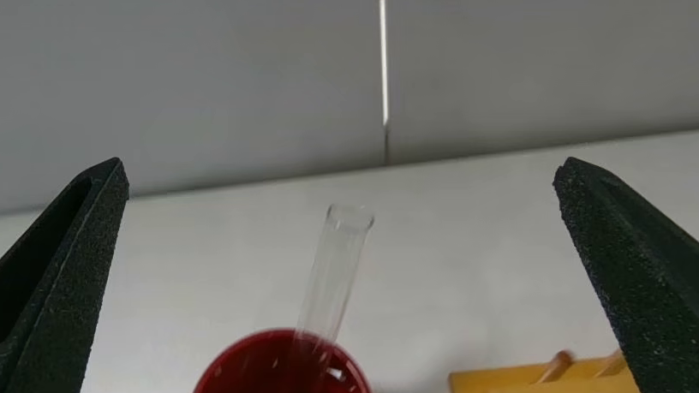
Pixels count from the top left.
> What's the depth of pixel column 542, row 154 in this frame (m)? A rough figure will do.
0.42 metres.
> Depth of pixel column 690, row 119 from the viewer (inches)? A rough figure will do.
16 inches.
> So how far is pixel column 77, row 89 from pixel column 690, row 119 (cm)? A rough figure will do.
42 centimetres.
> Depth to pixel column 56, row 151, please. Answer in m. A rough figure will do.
0.37 metres.
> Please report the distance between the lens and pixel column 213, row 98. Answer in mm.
351 millimetres.
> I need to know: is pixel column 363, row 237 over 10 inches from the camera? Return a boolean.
True
